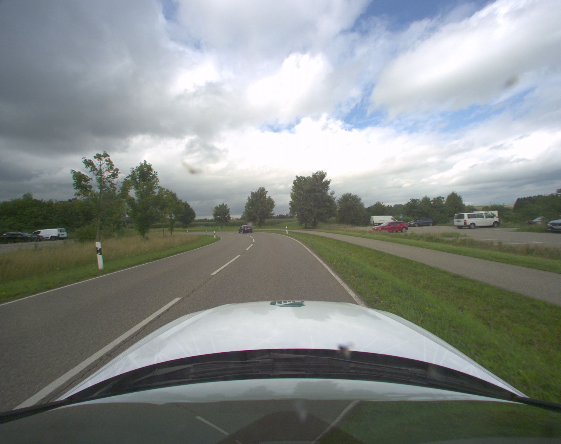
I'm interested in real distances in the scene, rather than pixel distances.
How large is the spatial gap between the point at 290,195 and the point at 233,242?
2749 centimetres

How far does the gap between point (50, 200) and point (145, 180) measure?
40366mm

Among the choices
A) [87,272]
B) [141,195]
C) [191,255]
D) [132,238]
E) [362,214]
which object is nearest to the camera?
[87,272]

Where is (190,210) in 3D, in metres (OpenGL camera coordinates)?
(-34.75, 3.57, -77.26)

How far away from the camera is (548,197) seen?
37871 mm

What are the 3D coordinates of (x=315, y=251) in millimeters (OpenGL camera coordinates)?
(1563, -1529, -10513)

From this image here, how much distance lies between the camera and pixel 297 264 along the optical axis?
751 centimetres

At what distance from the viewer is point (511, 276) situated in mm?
5948

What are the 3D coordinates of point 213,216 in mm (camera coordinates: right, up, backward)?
(-23397, 1320, -69523)

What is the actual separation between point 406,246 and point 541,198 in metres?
48.4

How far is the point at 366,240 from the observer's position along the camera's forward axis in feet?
55.8

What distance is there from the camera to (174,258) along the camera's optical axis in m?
10.1

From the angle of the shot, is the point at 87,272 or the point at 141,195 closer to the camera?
the point at 87,272

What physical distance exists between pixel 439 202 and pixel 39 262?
50.5m

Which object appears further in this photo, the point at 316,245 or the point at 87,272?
the point at 316,245

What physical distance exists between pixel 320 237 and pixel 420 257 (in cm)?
1228

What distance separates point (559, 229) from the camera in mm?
16879

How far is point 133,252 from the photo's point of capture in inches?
508

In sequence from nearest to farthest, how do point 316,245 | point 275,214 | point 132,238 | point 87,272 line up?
point 87,272 < point 316,245 < point 132,238 < point 275,214

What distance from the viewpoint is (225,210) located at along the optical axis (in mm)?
71036

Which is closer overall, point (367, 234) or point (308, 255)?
point (308, 255)

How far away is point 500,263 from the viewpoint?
7.41 meters

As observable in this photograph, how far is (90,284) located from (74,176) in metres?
12.3
